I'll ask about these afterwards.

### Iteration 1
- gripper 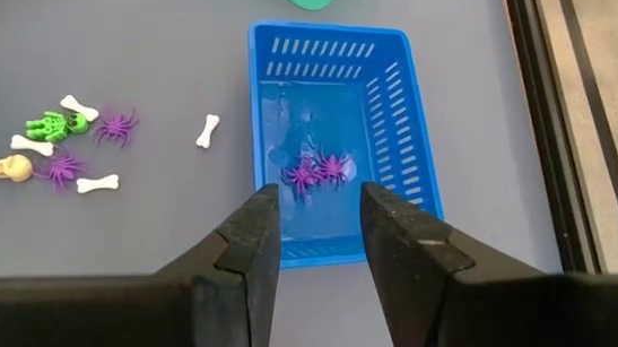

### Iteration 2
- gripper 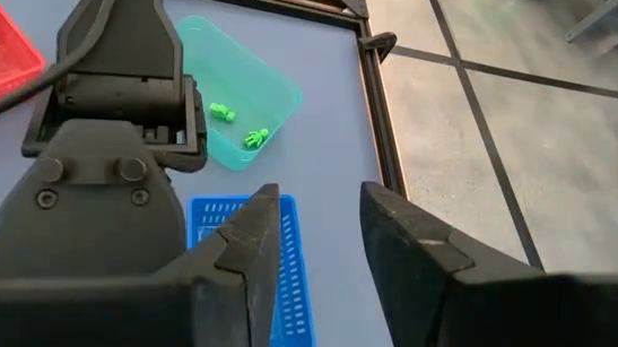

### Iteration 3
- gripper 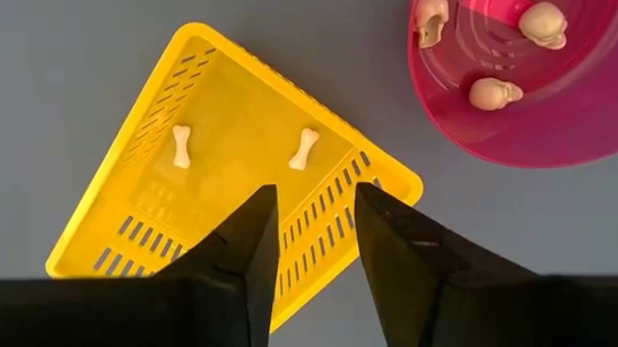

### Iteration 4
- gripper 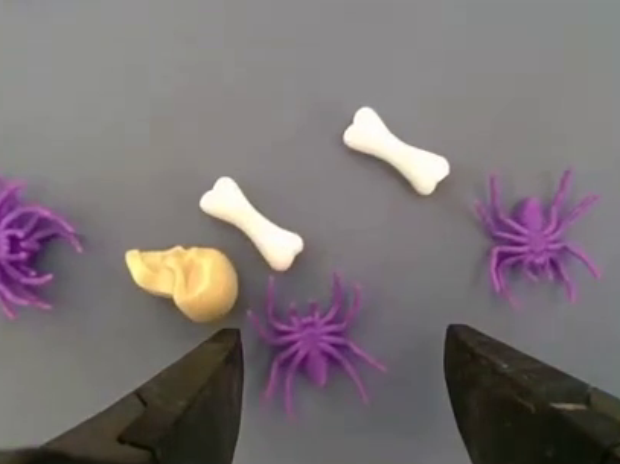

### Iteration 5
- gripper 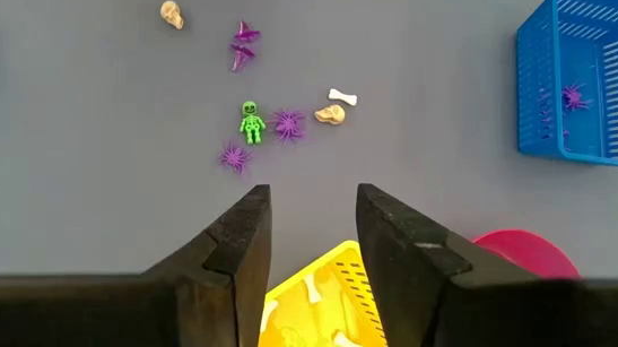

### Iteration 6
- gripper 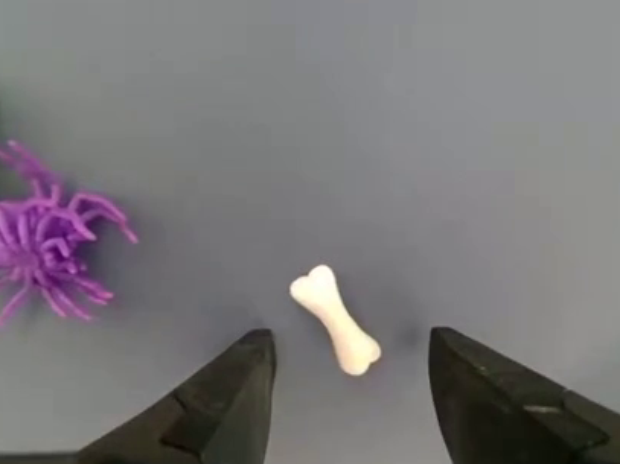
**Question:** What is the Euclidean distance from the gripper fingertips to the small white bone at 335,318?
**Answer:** 1.1 cm

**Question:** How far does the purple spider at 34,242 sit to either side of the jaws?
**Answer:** left by 5.8 cm

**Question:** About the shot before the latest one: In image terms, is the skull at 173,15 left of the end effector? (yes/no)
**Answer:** yes

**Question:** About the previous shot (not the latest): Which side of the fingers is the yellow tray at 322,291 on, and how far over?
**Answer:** right by 2.1 cm

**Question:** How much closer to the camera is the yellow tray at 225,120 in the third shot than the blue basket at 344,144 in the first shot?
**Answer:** 8.5 cm

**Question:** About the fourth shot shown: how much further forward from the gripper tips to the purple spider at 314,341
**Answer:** 0.5 cm

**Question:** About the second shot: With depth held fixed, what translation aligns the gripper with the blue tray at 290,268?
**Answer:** left by 0.3 cm, then down by 20.2 cm

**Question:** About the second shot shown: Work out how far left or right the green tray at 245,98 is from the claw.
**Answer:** left by 6.4 cm

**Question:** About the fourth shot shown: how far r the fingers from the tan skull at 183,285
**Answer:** 3.8 cm

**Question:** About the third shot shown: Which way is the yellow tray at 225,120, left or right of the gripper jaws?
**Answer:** left

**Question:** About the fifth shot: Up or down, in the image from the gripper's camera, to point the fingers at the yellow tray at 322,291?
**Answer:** down

